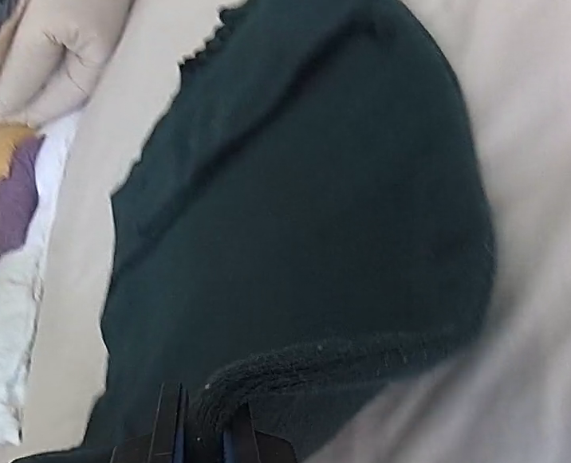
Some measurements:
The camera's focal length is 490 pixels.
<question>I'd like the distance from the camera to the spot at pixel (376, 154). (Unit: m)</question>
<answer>~0.271 m</answer>
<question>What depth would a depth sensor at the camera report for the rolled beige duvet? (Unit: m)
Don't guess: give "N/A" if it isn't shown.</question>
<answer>~1.200 m</answer>
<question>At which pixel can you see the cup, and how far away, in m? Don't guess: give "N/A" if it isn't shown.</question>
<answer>N/A</answer>
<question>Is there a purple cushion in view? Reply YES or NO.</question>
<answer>YES</answer>
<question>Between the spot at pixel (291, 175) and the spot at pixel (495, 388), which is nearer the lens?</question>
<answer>the spot at pixel (495, 388)</answer>
